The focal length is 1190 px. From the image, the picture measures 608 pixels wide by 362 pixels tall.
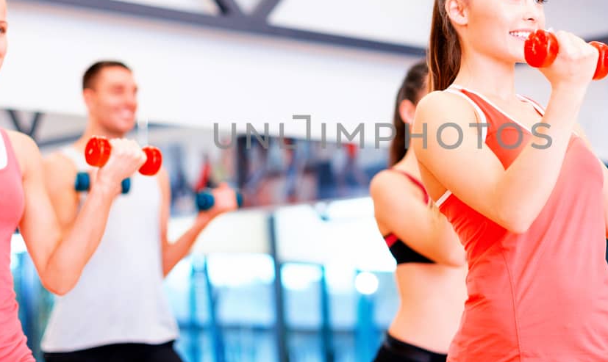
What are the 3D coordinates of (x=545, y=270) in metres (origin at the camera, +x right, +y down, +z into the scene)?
(0.41, 0.15, 2.01)

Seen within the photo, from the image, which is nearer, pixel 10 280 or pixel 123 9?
pixel 10 280

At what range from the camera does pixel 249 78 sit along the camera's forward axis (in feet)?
21.9

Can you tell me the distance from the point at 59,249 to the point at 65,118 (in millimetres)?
3165

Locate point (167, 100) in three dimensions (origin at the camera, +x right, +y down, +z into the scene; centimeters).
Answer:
(-71, -42, 632)

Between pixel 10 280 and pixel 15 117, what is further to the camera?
pixel 15 117

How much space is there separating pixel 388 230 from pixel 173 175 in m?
3.29

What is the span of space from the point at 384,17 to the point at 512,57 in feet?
17.3

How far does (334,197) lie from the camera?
7.11 metres

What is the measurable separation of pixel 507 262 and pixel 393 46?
5.28 metres

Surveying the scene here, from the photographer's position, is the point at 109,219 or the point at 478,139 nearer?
the point at 478,139

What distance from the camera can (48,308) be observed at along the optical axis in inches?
220

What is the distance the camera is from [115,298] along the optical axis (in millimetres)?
3969

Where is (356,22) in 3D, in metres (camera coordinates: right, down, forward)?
(0.32, -0.97, 7.24)

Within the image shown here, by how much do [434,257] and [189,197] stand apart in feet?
11.6

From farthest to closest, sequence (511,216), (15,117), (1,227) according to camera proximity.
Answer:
(15,117), (1,227), (511,216)

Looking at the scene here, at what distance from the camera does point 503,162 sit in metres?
2.11

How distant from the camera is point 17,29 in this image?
19.2ft

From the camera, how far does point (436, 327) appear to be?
3053 millimetres

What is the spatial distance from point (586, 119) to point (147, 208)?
459cm

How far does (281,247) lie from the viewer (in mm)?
6871

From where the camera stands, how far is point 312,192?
6984 mm

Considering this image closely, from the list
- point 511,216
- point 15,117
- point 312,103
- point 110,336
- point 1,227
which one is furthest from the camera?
point 312,103
